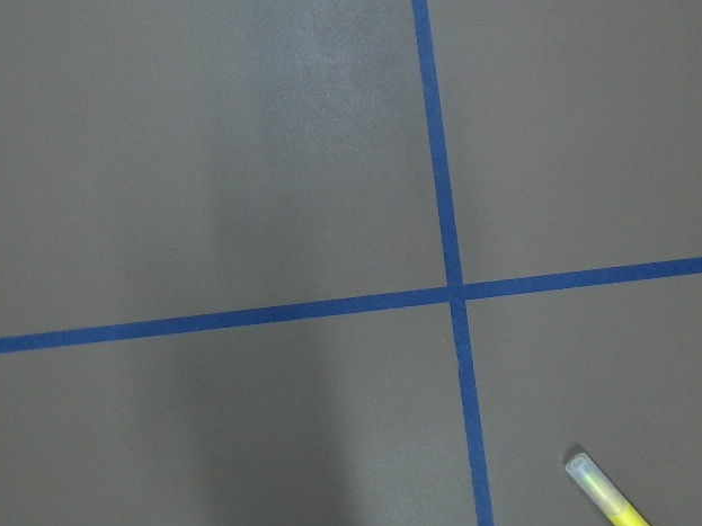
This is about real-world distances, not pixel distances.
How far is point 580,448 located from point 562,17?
0.275 m

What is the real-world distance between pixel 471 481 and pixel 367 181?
198mm

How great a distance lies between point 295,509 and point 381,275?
0.155 metres

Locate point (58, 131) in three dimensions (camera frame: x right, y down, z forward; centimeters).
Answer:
(-19.4, -8.7, 34.2)

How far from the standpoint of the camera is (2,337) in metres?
0.335

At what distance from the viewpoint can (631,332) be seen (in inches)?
12.74

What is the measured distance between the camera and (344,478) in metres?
0.324

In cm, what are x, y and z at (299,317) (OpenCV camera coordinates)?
(-3.3, 3.4, 33.0)

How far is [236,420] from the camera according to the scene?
1.076ft

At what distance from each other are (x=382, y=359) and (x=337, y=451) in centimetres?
6.3

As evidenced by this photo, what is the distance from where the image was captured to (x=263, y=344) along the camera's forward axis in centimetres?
33.0

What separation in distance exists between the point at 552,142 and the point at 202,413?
282 millimetres

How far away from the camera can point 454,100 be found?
1.099 ft

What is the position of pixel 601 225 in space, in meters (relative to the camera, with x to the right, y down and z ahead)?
(0.158, -0.023, 0.328)

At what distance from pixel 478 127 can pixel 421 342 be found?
0.142m

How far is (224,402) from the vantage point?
0.329m

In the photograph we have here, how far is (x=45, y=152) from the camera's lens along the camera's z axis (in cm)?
34.1

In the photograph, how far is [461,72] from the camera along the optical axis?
0.336 meters
